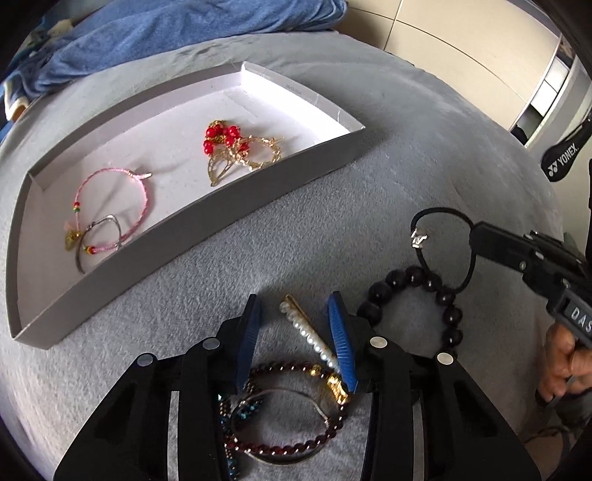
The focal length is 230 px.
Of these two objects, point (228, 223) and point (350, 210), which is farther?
point (350, 210)

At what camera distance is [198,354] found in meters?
0.069

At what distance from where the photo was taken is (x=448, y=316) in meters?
0.120

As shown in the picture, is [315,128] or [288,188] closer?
[288,188]

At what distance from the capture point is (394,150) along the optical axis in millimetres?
207

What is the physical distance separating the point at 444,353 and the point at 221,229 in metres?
0.133

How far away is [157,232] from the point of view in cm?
9.2

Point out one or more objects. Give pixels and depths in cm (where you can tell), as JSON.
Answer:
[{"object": "grey box lid tray", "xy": [207, 218], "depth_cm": 11.3}, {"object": "black Yonex bag", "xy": [562, 159]}, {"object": "pink cord bracelet", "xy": [110, 200]}, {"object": "black cord bracelet", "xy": [440, 237]}, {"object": "black bead bracelet", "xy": [414, 289]}, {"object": "dark red bead bracelet", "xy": [296, 440]}]

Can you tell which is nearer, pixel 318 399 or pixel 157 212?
pixel 318 399

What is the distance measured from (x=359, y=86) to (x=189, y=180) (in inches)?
12.46

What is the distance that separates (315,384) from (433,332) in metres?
0.081

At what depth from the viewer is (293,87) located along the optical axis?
0.185 meters

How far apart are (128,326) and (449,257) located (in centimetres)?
22.3

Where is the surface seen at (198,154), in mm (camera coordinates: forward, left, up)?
(163, 79, 73)

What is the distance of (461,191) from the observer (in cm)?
19.5

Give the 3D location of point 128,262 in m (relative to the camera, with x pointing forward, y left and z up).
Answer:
(0.090, 0.083, -0.009)

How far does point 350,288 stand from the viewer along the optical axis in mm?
128

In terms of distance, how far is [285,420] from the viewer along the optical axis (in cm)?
8.8
